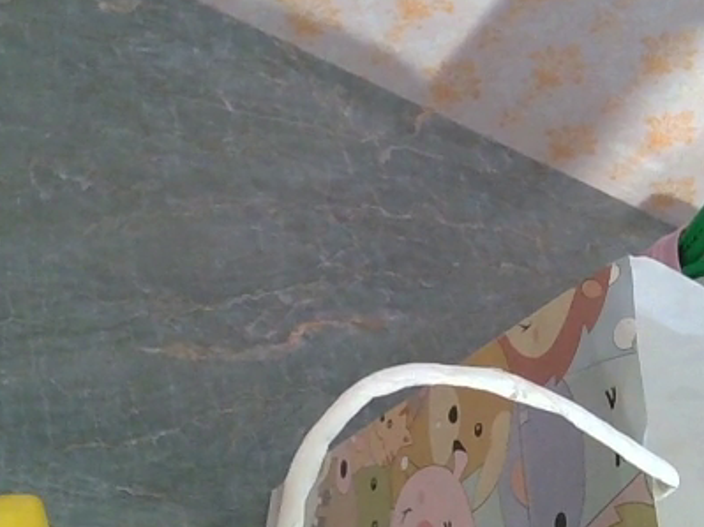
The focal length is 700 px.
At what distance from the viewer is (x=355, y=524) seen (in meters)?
0.294

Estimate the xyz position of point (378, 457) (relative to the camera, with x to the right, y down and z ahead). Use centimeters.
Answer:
(1.1, 8.1, 29.1)

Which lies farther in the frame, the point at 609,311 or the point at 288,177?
the point at 288,177

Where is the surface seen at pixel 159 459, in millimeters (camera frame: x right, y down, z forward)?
(-102, 104, 374)

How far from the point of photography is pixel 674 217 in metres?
0.764

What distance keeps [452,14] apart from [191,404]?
37.8cm

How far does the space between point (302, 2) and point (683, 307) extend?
1.498ft

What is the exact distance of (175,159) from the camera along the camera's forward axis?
0.478 meters

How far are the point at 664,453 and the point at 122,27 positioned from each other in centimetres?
48.1

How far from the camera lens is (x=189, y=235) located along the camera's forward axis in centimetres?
45.3

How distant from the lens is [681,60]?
0.594 metres

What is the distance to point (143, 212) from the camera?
44.6cm

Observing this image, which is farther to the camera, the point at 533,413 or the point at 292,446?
the point at 292,446

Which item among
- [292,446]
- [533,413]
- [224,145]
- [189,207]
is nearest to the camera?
[533,413]

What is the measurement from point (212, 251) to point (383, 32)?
260mm

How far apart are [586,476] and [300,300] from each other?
12.21 inches

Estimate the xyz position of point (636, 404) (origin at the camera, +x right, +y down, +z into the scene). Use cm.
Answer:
(7.0, 3.5, 16.8)

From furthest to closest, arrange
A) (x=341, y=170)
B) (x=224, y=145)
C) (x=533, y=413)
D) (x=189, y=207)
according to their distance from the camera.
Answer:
(x=341, y=170)
(x=224, y=145)
(x=189, y=207)
(x=533, y=413)

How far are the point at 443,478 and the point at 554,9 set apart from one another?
44.8 cm

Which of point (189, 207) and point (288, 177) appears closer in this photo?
point (189, 207)

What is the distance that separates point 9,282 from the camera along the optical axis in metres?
0.382

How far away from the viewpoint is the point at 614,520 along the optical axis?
16.2 cm

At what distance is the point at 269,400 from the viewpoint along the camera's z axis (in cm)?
42.2
